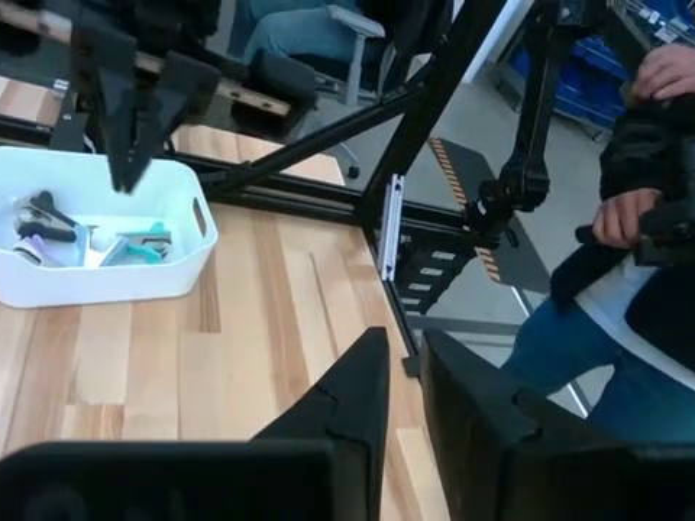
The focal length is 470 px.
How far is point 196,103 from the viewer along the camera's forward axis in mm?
276

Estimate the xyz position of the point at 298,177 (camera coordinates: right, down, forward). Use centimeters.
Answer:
(-7.5, -13.0, 73.6)

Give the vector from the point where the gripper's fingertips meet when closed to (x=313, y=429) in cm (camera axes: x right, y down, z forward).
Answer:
(-1.8, 0.2, -4.8)

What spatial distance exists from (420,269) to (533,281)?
2037 mm

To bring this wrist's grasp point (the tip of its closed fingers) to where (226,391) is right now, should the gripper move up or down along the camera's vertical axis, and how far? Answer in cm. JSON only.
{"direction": "down", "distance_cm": 10.6}

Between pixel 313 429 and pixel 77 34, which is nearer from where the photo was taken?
pixel 313 429

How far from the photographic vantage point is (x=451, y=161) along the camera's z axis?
3.20 metres

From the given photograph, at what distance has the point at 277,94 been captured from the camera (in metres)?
0.29

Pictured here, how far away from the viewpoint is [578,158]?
4.75 metres

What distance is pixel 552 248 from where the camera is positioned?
303.5cm

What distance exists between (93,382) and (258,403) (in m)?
0.15

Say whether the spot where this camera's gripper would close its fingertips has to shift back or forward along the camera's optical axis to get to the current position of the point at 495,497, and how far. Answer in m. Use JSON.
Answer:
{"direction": "back", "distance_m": 0.048}

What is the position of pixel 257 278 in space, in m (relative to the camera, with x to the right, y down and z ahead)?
(-0.109, 0.022, 0.574)

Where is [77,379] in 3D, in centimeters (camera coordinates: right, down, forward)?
(-23.2, 10.2, 40.7)

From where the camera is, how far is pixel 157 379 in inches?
17.10

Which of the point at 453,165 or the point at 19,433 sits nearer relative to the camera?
the point at 19,433

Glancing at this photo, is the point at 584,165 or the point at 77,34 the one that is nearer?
the point at 77,34

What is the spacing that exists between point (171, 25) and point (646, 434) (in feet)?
2.77

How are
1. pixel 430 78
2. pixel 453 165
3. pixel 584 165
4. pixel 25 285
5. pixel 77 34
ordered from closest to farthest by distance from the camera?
1. pixel 77 34
2. pixel 25 285
3. pixel 430 78
4. pixel 453 165
5. pixel 584 165

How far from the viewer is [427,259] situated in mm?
824

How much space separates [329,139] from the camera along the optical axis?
617 millimetres

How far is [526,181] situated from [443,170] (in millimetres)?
2397

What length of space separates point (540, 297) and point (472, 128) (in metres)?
1.82

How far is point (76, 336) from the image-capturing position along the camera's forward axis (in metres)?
0.43

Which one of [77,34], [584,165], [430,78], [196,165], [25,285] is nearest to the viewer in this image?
[77,34]

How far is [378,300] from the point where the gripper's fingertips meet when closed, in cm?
53.0

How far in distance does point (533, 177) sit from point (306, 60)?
1.54 metres
